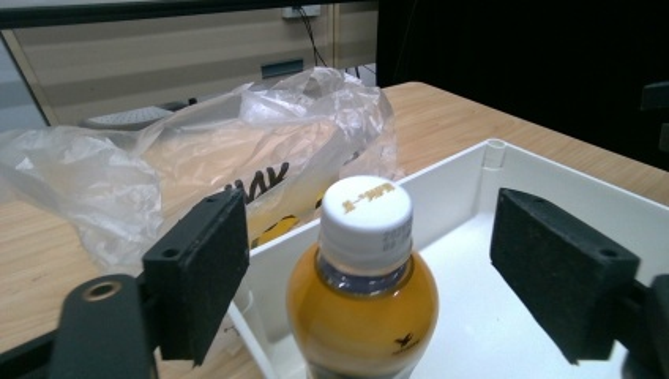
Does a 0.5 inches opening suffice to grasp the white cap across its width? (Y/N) N
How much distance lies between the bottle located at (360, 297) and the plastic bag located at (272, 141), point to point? 10.0 inches
